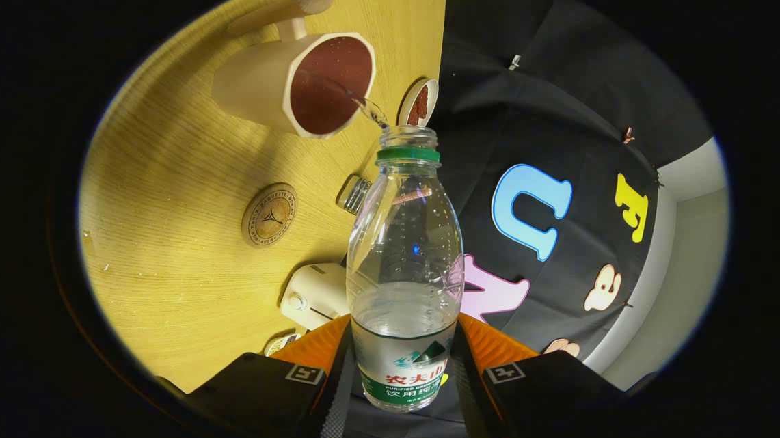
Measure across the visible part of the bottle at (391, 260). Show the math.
True span ≈ 5.6 cm
Edge pixels: (346, 260), (463, 260)
Span in pixels = 463 - 346 = 117 px
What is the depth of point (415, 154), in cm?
9.6
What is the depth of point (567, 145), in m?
0.696
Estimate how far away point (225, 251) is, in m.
0.190
